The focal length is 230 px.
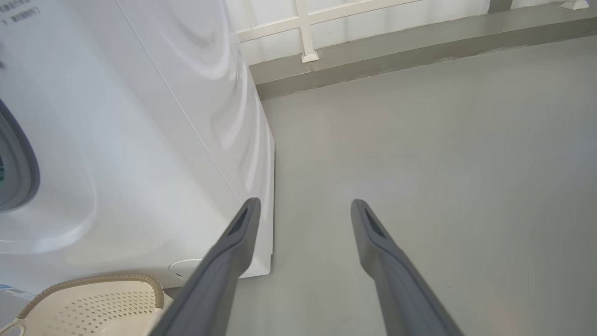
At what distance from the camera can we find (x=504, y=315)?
291mm

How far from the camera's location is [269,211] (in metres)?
0.477

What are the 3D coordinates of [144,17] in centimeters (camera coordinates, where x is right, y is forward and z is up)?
(-12.8, 18.1, 12.4)

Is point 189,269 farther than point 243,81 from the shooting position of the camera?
No

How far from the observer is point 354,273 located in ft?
1.254

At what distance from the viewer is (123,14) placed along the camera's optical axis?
0.159 metres

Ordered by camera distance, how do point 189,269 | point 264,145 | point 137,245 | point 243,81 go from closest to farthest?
point 137,245 → point 189,269 → point 243,81 → point 264,145

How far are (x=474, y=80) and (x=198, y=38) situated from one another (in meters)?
0.772

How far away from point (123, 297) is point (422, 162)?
2.101ft

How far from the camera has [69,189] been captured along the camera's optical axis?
0.794ft

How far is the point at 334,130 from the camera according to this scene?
65.8cm

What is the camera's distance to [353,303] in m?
0.353

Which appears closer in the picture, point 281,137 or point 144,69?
point 144,69

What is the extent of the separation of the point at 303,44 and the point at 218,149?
0.671 m

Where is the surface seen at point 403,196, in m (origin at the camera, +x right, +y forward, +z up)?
(0.210, 0.463, -0.059)

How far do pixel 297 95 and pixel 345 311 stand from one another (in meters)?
0.694

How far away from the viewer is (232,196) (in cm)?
30.4

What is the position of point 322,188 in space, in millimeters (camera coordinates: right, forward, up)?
(52, 527, -48)

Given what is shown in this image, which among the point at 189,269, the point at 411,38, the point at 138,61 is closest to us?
the point at 138,61

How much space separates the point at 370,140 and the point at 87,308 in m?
0.691

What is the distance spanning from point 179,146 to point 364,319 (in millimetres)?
345

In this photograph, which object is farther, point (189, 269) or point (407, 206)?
point (407, 206)

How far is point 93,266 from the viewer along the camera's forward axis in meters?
0.342
